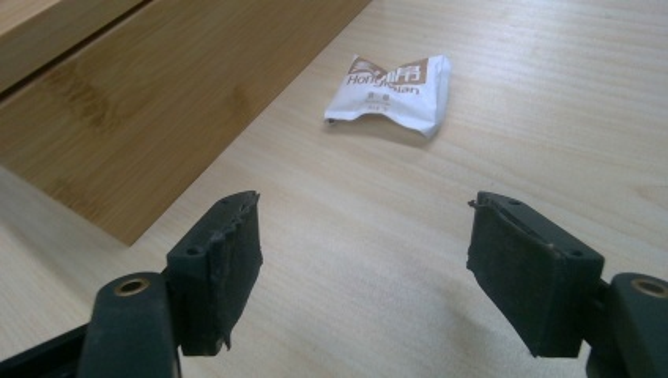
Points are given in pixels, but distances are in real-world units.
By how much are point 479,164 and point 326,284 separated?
86 millimetres

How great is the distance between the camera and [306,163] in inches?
6.57

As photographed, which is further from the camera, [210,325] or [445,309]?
[445,309]

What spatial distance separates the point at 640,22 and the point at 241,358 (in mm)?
262

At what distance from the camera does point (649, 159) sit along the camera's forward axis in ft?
0.470

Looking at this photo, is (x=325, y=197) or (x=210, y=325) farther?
(x=325, y=197)

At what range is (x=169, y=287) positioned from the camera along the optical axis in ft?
0.216

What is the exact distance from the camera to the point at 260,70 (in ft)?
0.578

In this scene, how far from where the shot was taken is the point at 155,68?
5.11 inches

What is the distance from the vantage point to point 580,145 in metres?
0.151

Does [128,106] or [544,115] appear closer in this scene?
[128,106]

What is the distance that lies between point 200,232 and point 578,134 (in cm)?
16.5

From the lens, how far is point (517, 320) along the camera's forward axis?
0.077 m

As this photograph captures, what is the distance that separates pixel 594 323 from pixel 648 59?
0.591ft

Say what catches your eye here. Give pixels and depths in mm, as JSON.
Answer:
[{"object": "wooden box", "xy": [142, 101], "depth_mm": 131}, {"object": "sachet", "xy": [391, 92], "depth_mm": 163}]

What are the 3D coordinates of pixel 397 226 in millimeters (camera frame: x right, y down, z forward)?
(27, 15, 143)

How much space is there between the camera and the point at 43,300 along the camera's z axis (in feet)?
0.479

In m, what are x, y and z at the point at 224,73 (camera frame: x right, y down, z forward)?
(-0.050, -0.053, 0.158)
